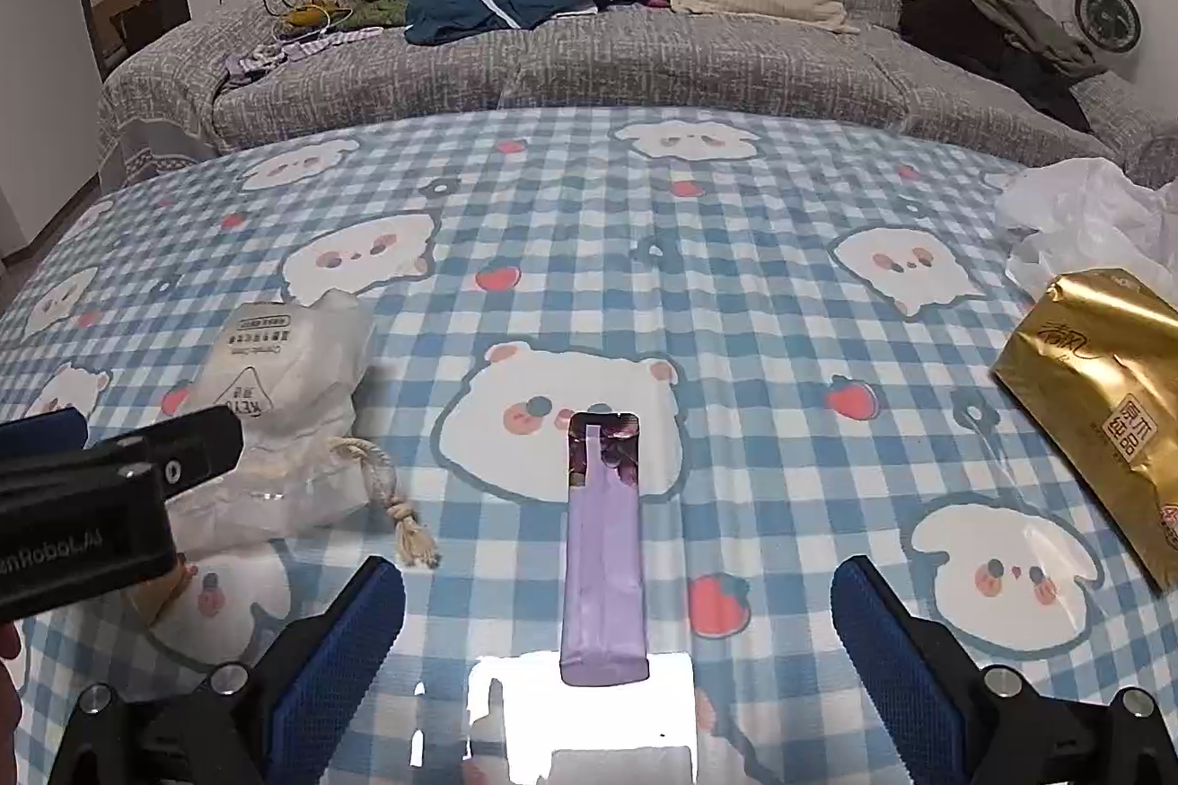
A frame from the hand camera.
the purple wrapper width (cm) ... 2.6
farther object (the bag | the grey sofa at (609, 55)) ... grey sofa
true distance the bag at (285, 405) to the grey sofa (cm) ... 78.5
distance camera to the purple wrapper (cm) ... 18.2
